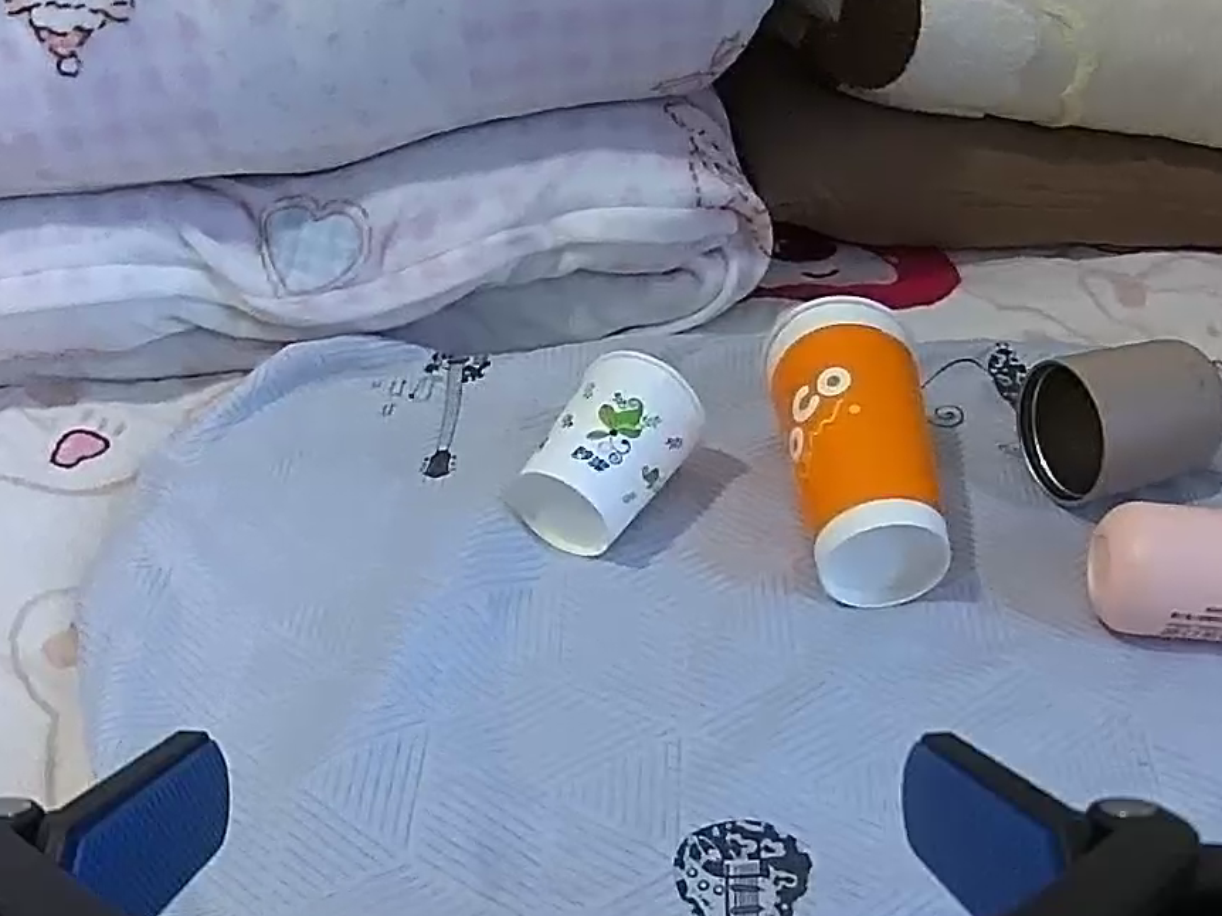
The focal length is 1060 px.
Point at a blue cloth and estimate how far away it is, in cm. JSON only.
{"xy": [522, 774], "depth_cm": 39.5}
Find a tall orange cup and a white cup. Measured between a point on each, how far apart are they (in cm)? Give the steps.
Tall orange cup: at (837, 365), depth ≈ 47.1 cm
White cup: at (631, 423), depth ≈ 47.0 cm
Offset across the image ≈ 9.9 cm
Depth offset = 47.1 - 47.0 = 0.1 cm
Total distance = √(offset across the image² + depth offset²) = √(9.9² + 0.1²) = 9.9 cm
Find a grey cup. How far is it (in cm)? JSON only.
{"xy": [1127, 416], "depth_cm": 45.6}
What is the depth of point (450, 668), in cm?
43.2
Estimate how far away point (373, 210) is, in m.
0.591
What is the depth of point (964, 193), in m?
0.692
